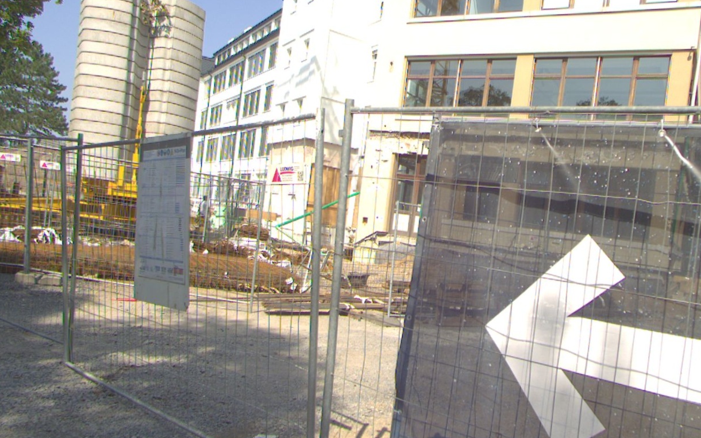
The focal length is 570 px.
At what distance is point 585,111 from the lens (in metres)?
1.93

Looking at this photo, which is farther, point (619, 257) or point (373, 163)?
point (373, 163)

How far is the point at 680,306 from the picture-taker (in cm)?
188

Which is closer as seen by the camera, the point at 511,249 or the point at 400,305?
the point at 511,249

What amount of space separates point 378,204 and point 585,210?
23.5 m

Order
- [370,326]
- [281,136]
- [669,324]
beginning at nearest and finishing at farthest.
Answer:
[669,324]
[370,326]
[281,136]

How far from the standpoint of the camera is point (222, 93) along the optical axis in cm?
6910

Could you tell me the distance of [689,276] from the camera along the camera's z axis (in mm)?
1893

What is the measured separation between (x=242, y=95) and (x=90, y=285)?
5524 centimetres

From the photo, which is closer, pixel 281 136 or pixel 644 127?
pixel 644 127

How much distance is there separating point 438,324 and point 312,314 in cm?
216

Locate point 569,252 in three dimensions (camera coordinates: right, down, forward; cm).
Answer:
(87, 13, 215)

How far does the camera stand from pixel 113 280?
31.3 feet

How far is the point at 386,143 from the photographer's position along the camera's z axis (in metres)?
25.7

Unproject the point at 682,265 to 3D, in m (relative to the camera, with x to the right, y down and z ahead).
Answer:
(1.19, 0.16, 1.91)

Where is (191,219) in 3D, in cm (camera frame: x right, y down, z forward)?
(-96, 1, 366)

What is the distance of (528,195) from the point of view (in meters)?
2.27

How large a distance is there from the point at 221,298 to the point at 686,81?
27.7ft

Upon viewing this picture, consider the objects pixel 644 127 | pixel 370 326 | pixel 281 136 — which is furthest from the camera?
pixel 281 136

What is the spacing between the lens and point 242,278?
11230mm

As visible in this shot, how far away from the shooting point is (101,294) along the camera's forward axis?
8.93 m

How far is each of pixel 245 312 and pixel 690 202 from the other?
303 inches

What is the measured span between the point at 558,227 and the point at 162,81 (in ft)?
51.5
